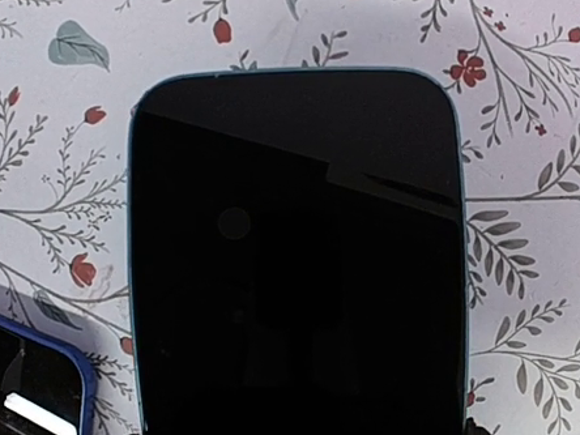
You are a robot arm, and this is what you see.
Checking: how far is point <256, 169> from my camera right now? No need to be exact. Don't use digits. Answer: Nine centimetres.
Can you tell how far point <483, 101> is from the camera? No need to be exact. Don't use digits. Answer: Fourteen centimetres.
Are the camera and point <511, 412> more than 7.2 centimetres apart? Write 1 for yes and 0 for no. Answer: 1
Which is farther from the spot the photo was taken from, point <431, 352> or point <126, 22>? Answer: Point <126, 22>.
I'd like the distance from the camera to point <459, 11>. No need to be exact. Don't use digits. Answer: Fourteen centimetres.
Quick one: depth of point <483, 52>? No need to be exact. Don't use digits. Answer: Fourteen centimetres.
dist point <126, 22> to point <511, 412>? No need to be exact. Don't use digits. Answer: Twenty centimetres.
